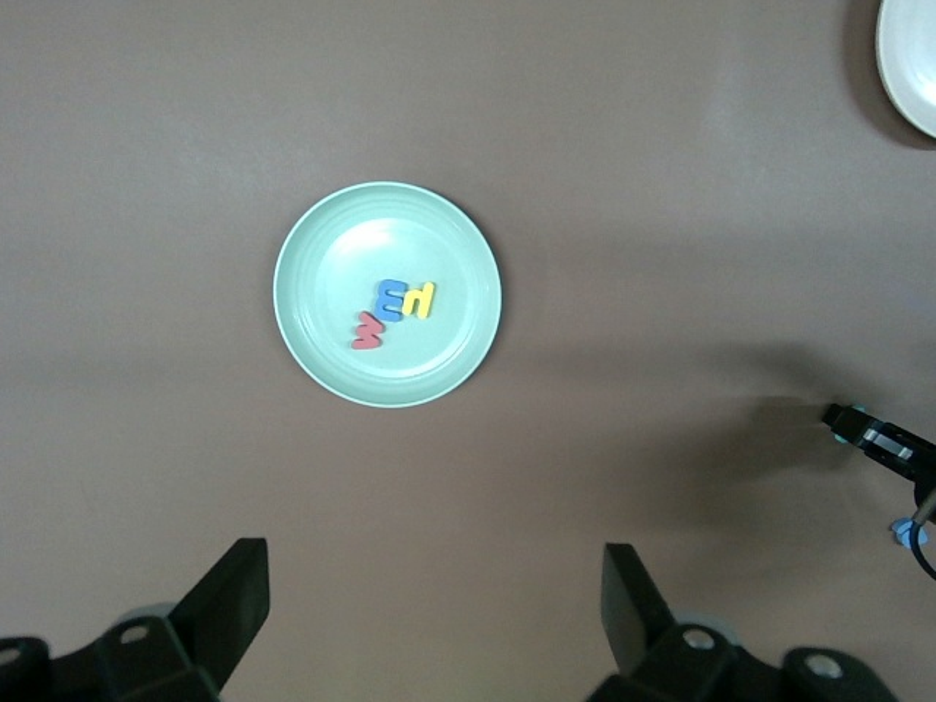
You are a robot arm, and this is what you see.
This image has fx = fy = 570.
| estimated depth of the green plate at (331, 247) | 50.4 centimeters. |
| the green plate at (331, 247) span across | 20.0 centimeters. |
